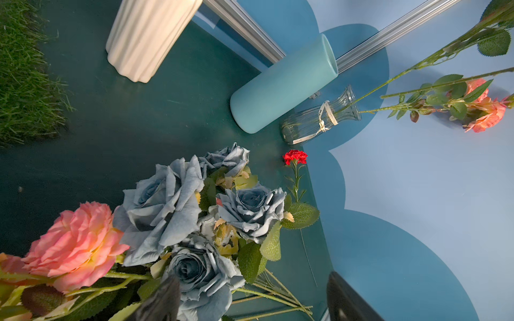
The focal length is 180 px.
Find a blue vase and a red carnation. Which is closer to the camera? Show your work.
Blue vase: pixel (272, 94), depth ≈ 33.8 cm
Red carnation: pixel (298, 155), depth ≈ 50.1 cm
Depths: 33.8 < 50.1
Closer: blue vase
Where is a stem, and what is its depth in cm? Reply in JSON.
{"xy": [290, 310], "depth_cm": 39.1}
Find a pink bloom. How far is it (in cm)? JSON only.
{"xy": [74, 253], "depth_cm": 12.9}
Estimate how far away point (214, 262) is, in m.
0.167
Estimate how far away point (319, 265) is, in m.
0.556
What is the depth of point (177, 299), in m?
0.090
